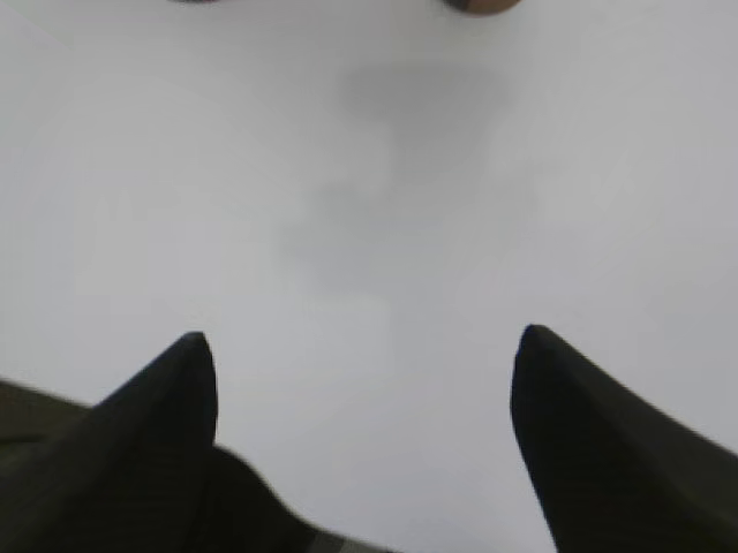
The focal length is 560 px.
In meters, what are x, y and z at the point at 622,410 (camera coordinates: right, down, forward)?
(0.037, 0.023, 0.084)

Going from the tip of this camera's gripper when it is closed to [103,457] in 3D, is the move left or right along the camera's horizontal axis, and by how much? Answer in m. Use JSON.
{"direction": "left", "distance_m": 0.034}

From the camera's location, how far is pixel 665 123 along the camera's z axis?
0.886ft

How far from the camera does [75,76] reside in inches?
12.03

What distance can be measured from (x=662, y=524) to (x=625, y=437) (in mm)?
15

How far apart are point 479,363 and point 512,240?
6.1 cm

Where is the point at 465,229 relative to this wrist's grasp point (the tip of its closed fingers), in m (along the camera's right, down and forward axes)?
(0.047, -0.038, 0.155)

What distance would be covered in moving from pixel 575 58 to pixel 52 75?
27.3cm

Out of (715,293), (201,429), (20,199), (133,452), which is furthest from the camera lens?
(20,199)

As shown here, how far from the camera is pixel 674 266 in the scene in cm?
26.4

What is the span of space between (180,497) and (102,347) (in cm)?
21.9

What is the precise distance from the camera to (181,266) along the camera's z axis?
0.29 metres

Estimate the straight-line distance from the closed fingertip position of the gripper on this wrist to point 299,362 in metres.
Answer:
0.17

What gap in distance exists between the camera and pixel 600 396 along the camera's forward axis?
0.09 meters

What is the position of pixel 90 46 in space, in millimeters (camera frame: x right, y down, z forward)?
(-151, -112, 306)

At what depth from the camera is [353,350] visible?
0.28 m

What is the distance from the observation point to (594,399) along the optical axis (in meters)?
0.09

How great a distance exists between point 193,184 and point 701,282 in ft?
0.82

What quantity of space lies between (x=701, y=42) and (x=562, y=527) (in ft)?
0.86

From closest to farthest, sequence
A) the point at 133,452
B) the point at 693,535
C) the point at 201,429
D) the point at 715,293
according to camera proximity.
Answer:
the point at 693,535, the point at 133,452, the point at 201,429, the point at 715,293

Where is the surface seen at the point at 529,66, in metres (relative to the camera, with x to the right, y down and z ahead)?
(0.078, -0.093, 0.280)

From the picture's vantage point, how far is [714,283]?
0.858 feet

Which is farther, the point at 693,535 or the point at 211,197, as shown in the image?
the point at 211,197

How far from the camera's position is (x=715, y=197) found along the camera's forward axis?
0.27 meters

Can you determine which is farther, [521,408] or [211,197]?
[211,197]

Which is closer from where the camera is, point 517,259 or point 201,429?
point 201,429

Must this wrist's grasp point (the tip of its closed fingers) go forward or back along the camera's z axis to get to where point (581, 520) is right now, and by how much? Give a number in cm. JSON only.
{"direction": "back", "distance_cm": 3.3}
